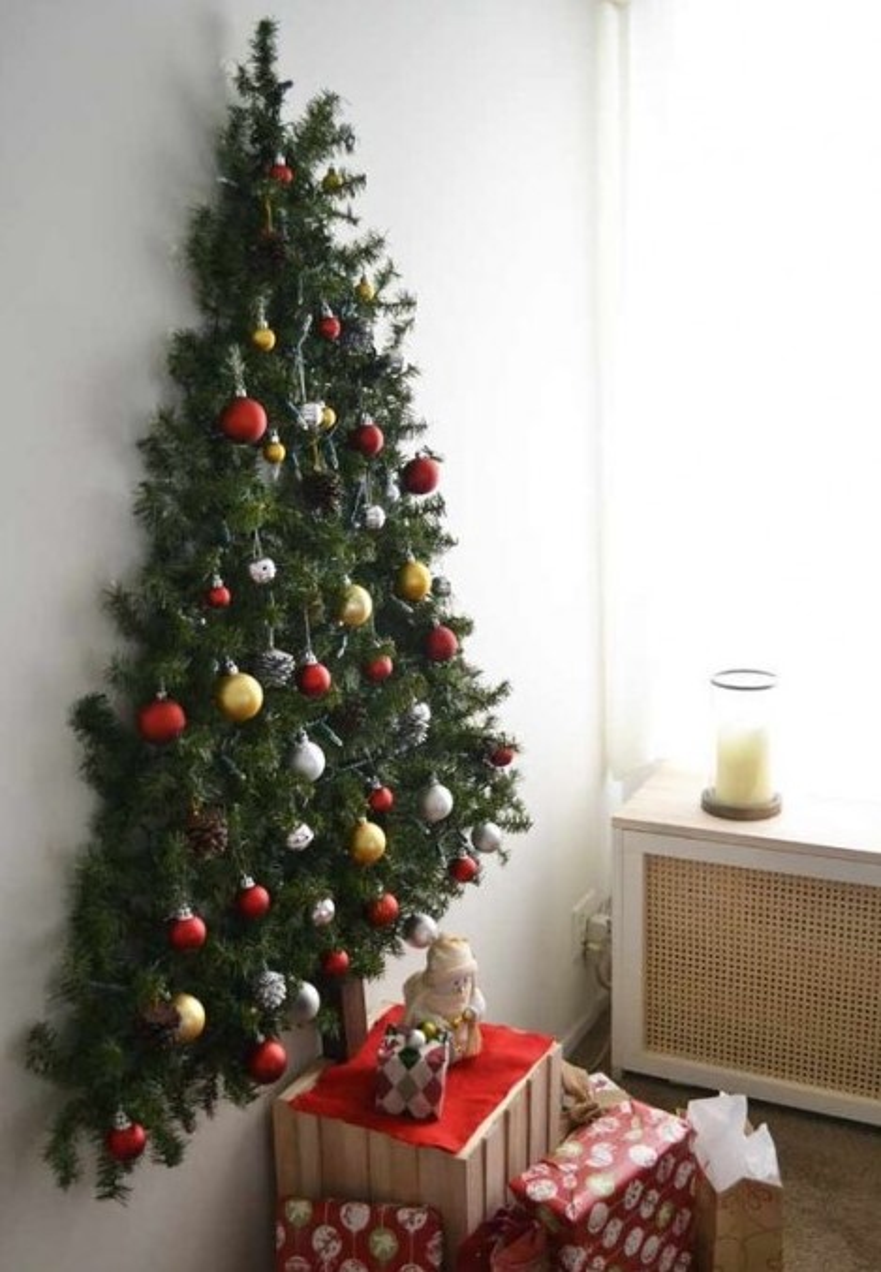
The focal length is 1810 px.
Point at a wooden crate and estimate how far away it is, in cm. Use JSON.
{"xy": [419, 1167], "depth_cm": 240.3}
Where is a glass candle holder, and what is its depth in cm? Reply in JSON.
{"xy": [742, 746], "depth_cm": 319.4}
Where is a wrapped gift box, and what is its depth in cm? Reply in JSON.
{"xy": [355, 1237], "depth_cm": 240.1}
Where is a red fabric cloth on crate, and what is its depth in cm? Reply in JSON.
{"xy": [461, 1086], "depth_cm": 252.3}
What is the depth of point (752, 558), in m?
3.356
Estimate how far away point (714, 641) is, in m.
3.429
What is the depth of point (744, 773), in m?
3.196
